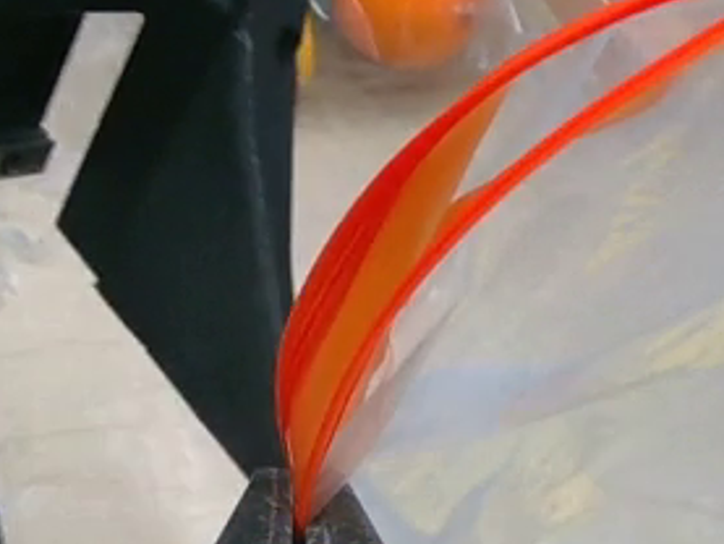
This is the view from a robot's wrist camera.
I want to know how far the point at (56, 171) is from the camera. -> The camera is 0.527m from the point at (56, 171).
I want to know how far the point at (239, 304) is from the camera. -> The camera is 0.186m from the point at (239, 304).
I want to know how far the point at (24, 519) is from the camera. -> The camera is 0.437m from the point at (24, 519).
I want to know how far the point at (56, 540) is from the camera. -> The camera is 0.432m from the point at (56, 540).
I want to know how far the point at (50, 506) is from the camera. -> The camera is 0.440m from the point at (50, 506).
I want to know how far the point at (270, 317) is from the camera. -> The camera is 0.182m from the point at (270, 317).
